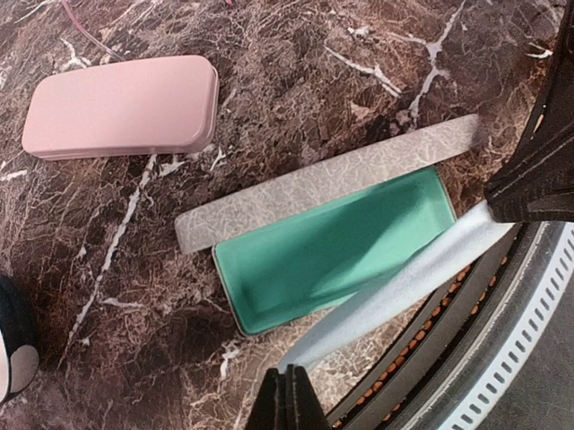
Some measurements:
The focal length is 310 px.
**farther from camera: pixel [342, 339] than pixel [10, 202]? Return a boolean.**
false

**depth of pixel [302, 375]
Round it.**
8 cm

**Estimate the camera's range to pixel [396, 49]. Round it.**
22 cm

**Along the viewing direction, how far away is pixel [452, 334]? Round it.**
20 cm

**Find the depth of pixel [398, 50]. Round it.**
22 cm

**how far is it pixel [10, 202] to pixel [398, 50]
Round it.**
37 cm

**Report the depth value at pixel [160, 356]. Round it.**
20 cm

